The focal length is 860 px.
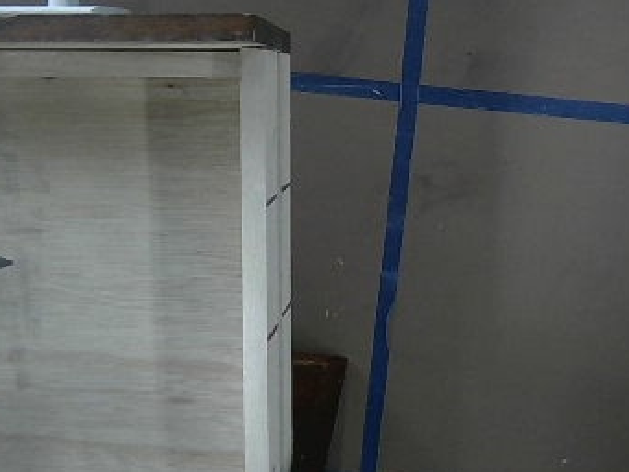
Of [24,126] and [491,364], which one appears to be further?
[491,364]

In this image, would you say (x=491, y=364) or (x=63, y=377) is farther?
(x=491, y=364)

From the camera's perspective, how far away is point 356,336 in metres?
0.497

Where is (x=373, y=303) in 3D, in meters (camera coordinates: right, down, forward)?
(0.034, 0.039, 0.490)

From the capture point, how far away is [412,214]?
18.54 inches

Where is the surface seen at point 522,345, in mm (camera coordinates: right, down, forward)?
(119, 63, 485)

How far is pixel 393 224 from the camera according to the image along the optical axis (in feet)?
1.555

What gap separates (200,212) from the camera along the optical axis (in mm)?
364

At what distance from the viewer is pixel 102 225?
14.61 inches

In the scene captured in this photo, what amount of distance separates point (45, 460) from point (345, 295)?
0.182m

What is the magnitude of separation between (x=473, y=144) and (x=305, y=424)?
0.561 feet

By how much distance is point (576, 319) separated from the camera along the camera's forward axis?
0.476 metres

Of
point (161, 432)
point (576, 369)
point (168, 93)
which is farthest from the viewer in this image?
point (576, 369)

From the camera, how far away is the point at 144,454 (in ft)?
1.274

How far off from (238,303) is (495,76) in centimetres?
18.5

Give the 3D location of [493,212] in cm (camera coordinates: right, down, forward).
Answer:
(9.8, -1.3, 46.4)

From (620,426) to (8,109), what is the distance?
0.370 m

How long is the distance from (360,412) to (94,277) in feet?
0.665

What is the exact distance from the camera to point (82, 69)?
1.080ft

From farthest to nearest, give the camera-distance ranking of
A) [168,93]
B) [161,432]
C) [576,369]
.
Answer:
[576,369]
[161,432]
[168,93]

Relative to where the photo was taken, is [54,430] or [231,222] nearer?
[231,222]

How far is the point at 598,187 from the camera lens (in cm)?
45.2

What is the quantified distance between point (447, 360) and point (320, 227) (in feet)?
0.353
